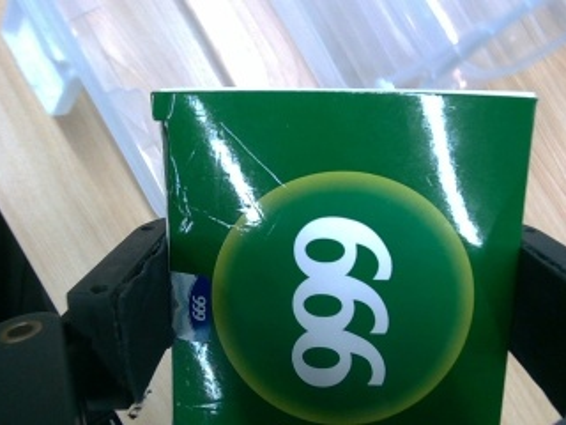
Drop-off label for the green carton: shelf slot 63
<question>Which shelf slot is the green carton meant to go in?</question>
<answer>The label says it should go in shelf slot 63.</answer>
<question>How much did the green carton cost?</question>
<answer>I can't tell its price from the photo.</answer>
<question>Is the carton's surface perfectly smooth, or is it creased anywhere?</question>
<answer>It has some creases and scuffs, mostly along its left side.</answer>
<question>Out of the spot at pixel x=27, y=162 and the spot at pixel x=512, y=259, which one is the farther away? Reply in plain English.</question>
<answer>It's the spot at pixel x=27, y=162.</answer>
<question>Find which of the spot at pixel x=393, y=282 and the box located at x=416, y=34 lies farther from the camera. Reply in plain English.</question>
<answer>The box located at x=416, y=34 is the farther one.</answer>
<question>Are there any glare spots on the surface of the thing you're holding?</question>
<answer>Yes, bright streaks of reflected light show on its glossy surface.</answer>
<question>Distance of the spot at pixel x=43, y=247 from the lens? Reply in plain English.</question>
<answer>The depth is 30 cm.</answer>
